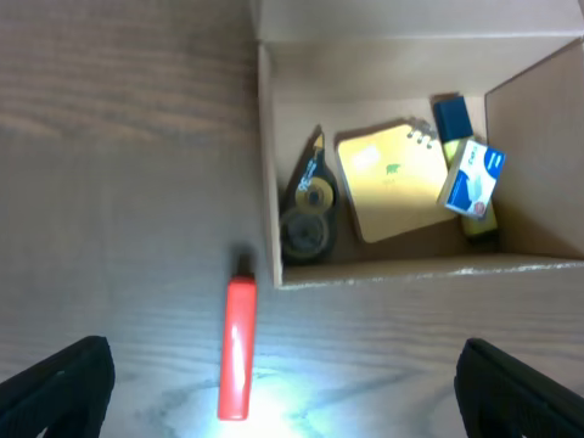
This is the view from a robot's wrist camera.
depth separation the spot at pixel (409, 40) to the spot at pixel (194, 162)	79 millimetres.
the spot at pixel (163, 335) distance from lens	301 millimetres.
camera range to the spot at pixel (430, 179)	306 millimetres.
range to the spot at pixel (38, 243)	292 millimetres.
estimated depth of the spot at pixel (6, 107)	291 millimetres.
